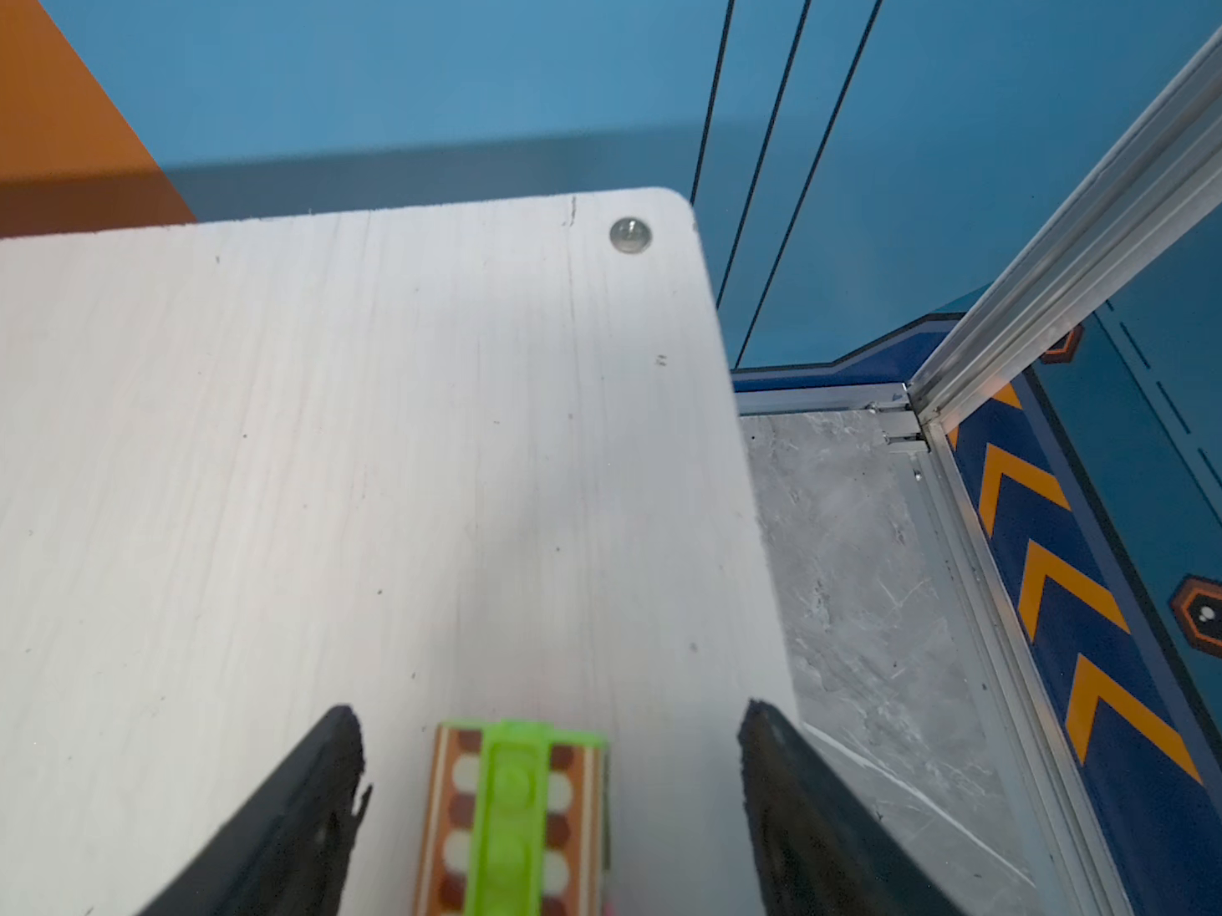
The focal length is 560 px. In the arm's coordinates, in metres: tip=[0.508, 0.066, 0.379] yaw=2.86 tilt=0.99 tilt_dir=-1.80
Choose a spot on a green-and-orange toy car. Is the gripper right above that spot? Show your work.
Green-and-orange toy car: at (511, 821)
Spot straight below the gripper: (542, 732)
Offset right in the picture ≈ -0.003 m
Offset up in the picture ≈ -0.010 m
Picture right, in the arm's axes = (cos(yaw), sin(yaw)) = (cos(2.86), sin(2.86)) = (-0.961, 0.278)
Picture up, in the arm's axes = (-sin(yaw), cos(yaw)) = (-0.278, -0.961)
Move = offset right · picture right + offset up · picture up = -0.003 · (-0.961, 0.278) + (-0.010) · (-0.278, -0.961) = (0.006, 0.009) m
New position = tip + move = (0.508, 0.066) + (0.006, 0.009) = (0.514, 0.075) m
Distance to move = √(0.006² + 0.009²) = 0.011 m
Lined up (within 0.02 m)? 0.011 < 0.02, so yes
